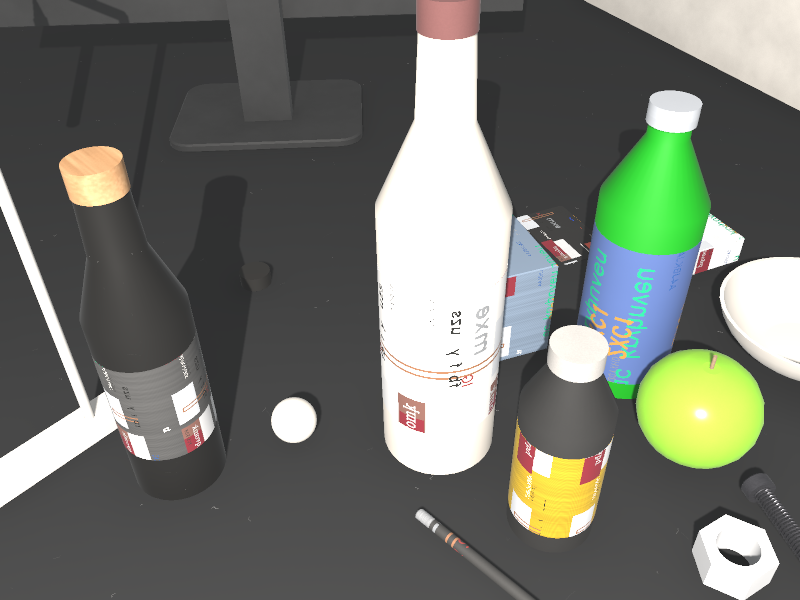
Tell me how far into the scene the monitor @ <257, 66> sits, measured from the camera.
868 mm

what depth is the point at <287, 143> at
869 mm

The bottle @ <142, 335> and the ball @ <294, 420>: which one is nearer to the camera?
the bottle

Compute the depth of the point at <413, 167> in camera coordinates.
394 mm

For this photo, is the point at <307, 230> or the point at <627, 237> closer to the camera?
the point at <627, 237>

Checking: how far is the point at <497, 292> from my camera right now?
437 mm

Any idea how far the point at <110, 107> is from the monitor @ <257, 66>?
226 mm

